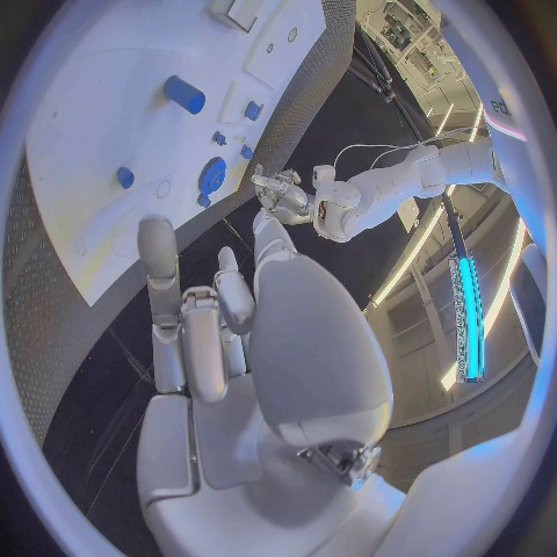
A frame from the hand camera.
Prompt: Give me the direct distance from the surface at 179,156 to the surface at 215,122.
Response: 65 mm

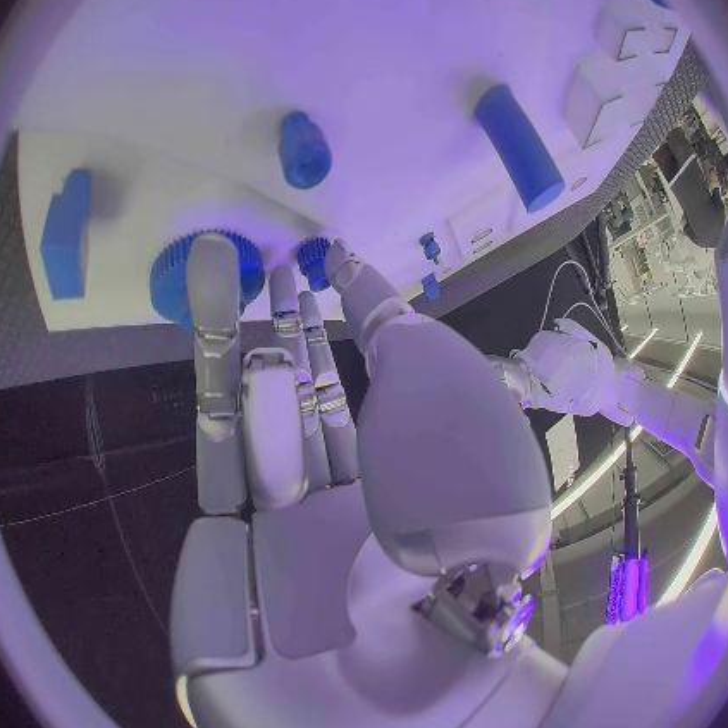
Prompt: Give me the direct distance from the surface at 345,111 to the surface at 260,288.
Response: 92 mm

